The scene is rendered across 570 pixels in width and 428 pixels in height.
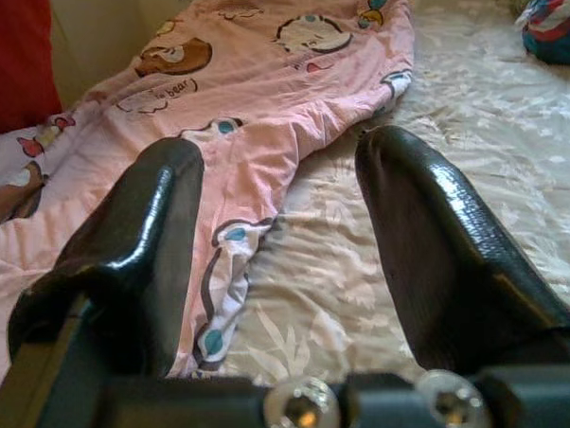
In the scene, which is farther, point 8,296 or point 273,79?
point 273,79

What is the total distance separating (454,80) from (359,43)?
23.5cm

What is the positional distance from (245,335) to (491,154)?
0.53m

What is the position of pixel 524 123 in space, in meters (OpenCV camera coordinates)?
(0.459, -0.174, 0.738)

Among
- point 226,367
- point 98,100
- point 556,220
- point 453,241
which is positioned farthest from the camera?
point 98,100

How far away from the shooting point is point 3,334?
14.86 inches

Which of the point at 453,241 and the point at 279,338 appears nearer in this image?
the point at 453,241

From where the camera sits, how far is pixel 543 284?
0.218 ft

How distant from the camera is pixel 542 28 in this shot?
885 millimetres

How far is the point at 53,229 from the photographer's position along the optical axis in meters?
0.46

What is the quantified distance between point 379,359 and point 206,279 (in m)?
0.20

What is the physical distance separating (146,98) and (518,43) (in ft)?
3.04

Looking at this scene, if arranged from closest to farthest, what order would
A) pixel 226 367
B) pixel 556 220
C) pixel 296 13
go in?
pixel 226 367, pixel 556 220, pixel 296 13

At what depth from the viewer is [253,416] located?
0.05m

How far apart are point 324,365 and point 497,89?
2.412 ft

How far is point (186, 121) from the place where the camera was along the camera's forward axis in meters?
0.68

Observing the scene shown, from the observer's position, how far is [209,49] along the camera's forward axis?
880 mm

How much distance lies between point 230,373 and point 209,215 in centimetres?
20.1

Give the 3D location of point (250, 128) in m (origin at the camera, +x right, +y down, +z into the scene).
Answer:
(-0.056, -0.135, 0.597)

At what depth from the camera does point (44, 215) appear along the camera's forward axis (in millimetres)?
471

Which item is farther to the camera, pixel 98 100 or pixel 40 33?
pixel 98 100

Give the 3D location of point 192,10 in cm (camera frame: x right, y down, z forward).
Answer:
(-26.1, -57.1, 105.6)

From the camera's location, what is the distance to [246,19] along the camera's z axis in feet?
3.27
